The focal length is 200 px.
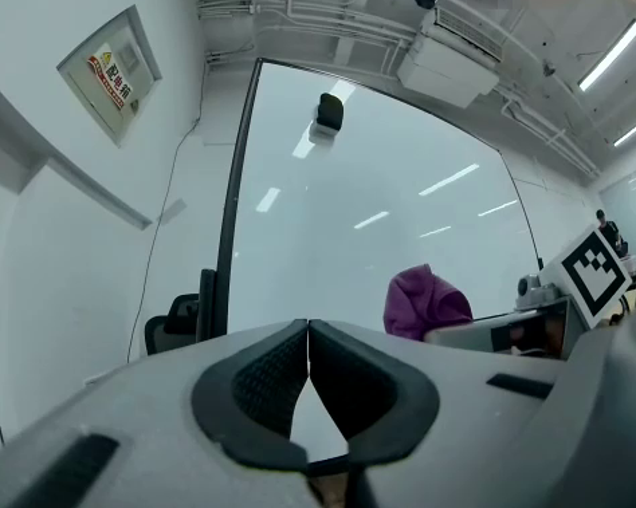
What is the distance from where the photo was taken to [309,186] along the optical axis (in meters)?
0.36

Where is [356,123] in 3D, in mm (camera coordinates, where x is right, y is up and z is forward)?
(101, 322, 439)

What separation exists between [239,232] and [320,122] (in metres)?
0.28

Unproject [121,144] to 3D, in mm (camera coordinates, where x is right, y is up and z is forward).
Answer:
(-904, 467, 596)

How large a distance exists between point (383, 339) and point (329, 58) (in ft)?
7.70

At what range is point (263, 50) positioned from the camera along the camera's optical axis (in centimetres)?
124.2

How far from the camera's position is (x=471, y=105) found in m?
1.87

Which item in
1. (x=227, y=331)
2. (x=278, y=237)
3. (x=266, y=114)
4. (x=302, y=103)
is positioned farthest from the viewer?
(x=302, y=103)

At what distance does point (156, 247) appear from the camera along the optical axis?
964 mm

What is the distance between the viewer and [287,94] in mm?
389

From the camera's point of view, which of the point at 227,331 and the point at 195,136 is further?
the point at 195,136

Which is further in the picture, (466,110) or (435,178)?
(466,110)

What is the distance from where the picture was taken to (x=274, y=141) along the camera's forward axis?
350mm

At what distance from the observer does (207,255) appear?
1.06 m

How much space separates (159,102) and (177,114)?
0.24 m

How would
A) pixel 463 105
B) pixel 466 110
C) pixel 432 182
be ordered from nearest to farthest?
pixel 432 182 → pixel 463 105 → pixel 466 110

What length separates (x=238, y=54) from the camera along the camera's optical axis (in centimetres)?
115.7

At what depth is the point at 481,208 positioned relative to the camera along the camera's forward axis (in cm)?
55.9

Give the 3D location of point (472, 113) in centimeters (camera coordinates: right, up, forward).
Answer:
(206.3, 170.8, 188.5)

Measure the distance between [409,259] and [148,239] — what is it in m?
1.27

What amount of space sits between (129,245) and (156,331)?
0.47 m

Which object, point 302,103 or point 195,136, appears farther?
point 195,136

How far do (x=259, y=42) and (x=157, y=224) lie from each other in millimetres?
1780
